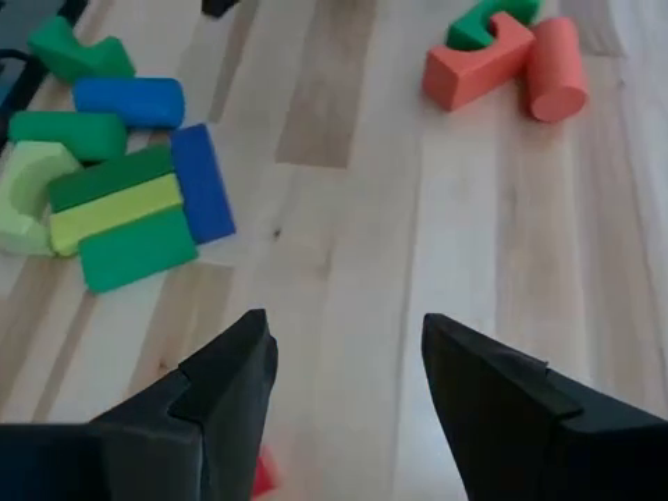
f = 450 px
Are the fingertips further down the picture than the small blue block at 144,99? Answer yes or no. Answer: yes
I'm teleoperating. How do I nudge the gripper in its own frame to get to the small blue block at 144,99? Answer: left 11.3 centimetres, up 4.7 centimetres, forward 19.9 centimetres
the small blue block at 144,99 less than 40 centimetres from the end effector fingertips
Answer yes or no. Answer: yes
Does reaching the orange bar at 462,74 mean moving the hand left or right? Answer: right
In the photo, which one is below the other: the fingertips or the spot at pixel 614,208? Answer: the fingertips
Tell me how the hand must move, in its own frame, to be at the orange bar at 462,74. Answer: right 8.0 centimetres, up 6.1 centimetres, forward 18.7 centimetres
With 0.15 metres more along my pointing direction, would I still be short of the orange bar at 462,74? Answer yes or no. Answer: yes
